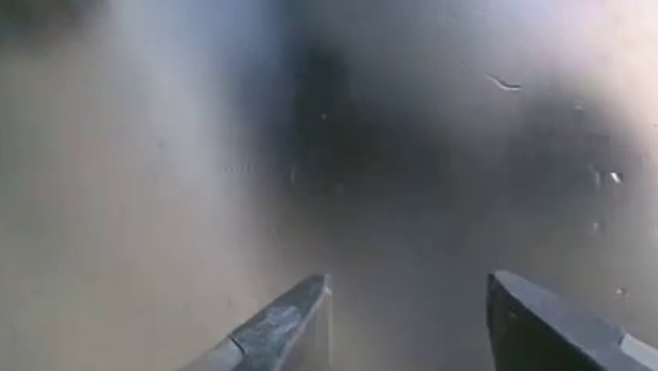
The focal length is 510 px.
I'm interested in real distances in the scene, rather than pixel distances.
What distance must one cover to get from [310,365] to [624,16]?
205 millimetres

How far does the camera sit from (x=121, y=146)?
177mm

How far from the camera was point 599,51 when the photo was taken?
0.646ft

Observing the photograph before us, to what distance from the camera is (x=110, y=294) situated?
0.150m

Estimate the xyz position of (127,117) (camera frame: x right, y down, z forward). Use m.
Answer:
(-0.070, -0.024, 0.184)

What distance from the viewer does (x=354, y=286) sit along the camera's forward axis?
14.9 centimetres

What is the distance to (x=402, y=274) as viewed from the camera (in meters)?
0.151

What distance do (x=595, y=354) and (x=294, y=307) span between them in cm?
4.6

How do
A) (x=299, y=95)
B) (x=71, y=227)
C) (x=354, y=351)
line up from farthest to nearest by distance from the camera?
(x=299, y=95) > (x=71, y=227) > (x=354, y=351)

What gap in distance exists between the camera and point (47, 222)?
16.3cm

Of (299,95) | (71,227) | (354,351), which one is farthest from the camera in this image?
(299,95)

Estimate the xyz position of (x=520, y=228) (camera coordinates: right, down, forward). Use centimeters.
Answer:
(6.1, 1.4, 15.7)

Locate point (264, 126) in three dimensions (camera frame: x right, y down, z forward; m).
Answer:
(-0.022, -0.020, 0.181)

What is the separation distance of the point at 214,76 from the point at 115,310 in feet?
0.297

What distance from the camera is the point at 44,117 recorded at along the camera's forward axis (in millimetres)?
185

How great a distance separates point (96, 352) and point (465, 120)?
0.137 meters

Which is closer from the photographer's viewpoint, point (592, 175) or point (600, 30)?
point (592, 175)

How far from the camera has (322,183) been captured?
16.8 centimetres

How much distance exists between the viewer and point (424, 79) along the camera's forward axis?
0.191 meters

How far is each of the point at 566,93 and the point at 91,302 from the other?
175mm

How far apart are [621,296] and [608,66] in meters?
0.095

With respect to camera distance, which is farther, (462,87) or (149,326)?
(462,87)

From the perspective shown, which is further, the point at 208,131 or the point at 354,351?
the point at 208,131
